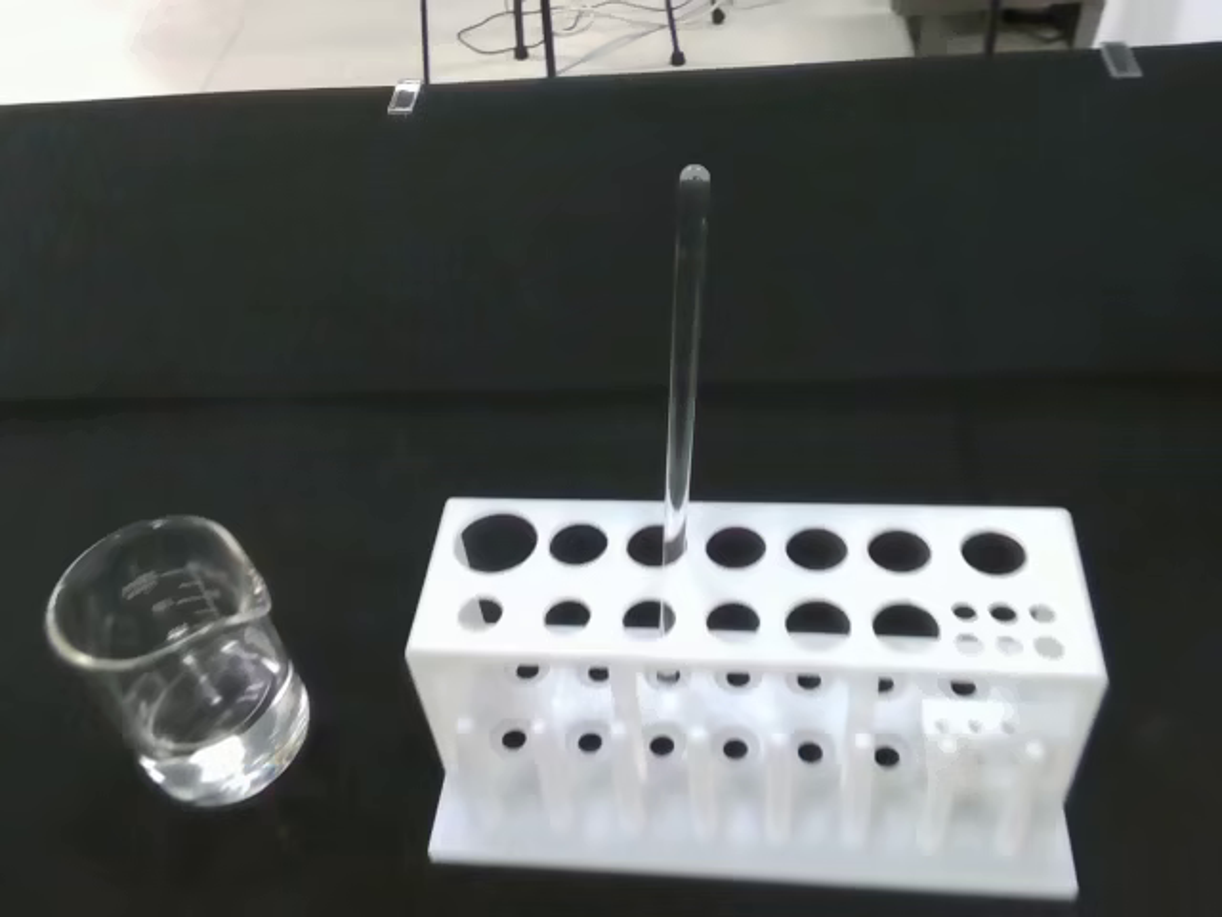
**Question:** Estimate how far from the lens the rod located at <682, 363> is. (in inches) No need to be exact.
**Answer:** Roughly 14 inches

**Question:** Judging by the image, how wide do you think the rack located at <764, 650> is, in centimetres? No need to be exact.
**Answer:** Roughly 14 centimetres

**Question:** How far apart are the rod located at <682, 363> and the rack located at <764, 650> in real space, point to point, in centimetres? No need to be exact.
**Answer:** Roughly 10 centimetres

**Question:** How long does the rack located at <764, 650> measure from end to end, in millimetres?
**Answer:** Roughly 226 millimetres

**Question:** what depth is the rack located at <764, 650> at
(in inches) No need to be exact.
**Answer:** Roughly 15 inches

